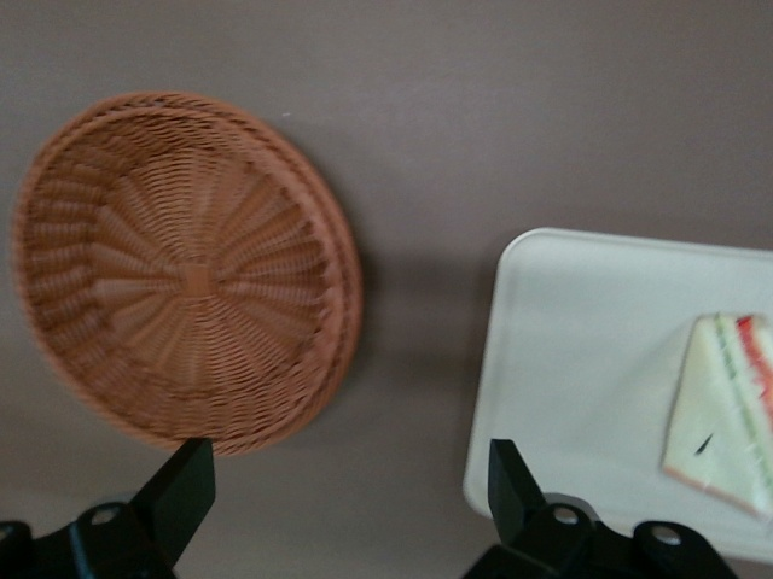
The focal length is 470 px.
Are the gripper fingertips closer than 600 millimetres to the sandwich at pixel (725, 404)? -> Yes.
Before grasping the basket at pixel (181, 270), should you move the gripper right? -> No.
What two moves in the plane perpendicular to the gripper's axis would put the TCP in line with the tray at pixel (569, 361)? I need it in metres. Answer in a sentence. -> To line the gripper up with the tray at pixel (569, 361) in its own frame, it should move 0.166 metres to the right and 0.042 metres down.
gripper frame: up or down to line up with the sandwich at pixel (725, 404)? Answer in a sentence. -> To aim directly at the sandwich at pixel (725, 404), the end effector must shift, in its own frame, down.
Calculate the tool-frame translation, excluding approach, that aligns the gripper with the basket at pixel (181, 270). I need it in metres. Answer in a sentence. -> The sideways and vertical offset from the gripper's axis to the basket at pixel (181, 270) is 0.167 metres to the left and 0.033 metres up.
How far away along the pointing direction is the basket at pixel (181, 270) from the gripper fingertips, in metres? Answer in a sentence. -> The basket at pixel (181, 270) lies ahead of the gripper tips, along the gripper axis, by 0.253 metres.
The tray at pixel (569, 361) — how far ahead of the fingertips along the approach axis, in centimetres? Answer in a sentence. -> Depth-wise, along the approach, the tray at pixel (569, 361) lies in front of the fingers by 22.8 centimetres.
